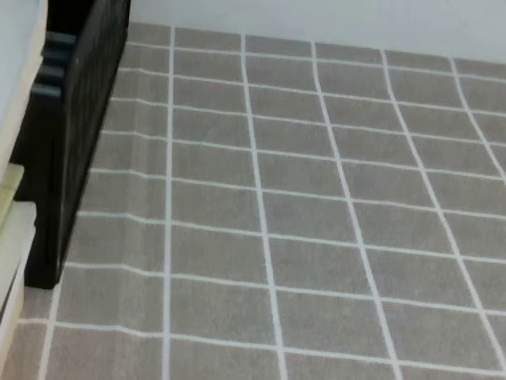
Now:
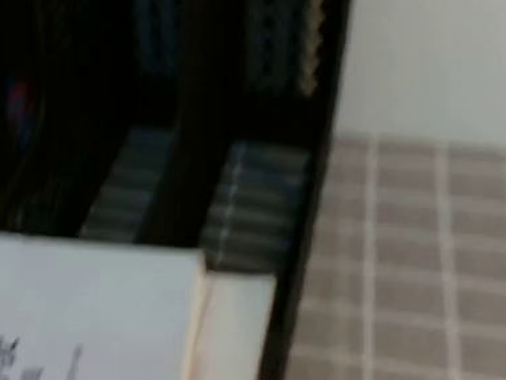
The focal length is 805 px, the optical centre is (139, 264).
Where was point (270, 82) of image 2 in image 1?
out of view
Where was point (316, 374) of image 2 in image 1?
[108, 233]
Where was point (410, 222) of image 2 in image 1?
[213, 105]
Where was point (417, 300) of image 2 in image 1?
[223, 171]
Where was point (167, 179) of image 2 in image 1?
out of view
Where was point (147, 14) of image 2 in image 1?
out of view
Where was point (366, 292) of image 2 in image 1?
[167, 162]
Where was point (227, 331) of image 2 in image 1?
out of view
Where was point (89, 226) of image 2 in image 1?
out of view
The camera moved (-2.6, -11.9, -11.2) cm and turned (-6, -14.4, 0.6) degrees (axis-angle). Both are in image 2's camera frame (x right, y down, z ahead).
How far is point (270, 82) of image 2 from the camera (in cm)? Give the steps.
Match in image 1: out of view, so can't triangulate
Depth: about 59.3 cm
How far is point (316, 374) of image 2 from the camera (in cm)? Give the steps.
Match in image 1: (108, 233)
Lens distortion: small
With the camera's turn undone = (108, 233) rotated by (6, 14.4, -0.6) degrees = (313, 145)
Parallax in y = 145 - 374 = -229 px
Pixels from centre = 145 - 264 = -119 px
Depth = (focal length * move down - pixels from centre * move ahead) / parallax = (805 * (-11.9) - (-119) * (-11.2)) / (-229) = (-9579.5 - 1332.8) / (-229) = -10912.3 / (-229) = 47.7 cm
